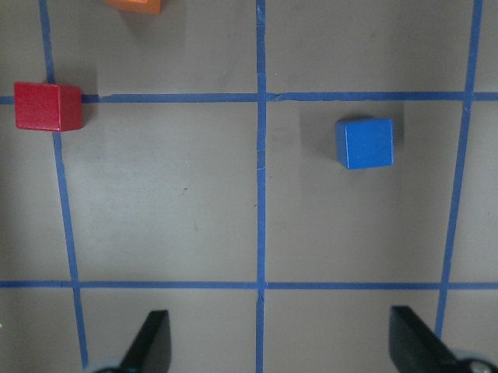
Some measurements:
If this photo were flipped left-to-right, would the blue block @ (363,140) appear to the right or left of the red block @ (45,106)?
left

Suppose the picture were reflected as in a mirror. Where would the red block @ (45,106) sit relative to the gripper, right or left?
right

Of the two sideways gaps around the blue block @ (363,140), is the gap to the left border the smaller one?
no

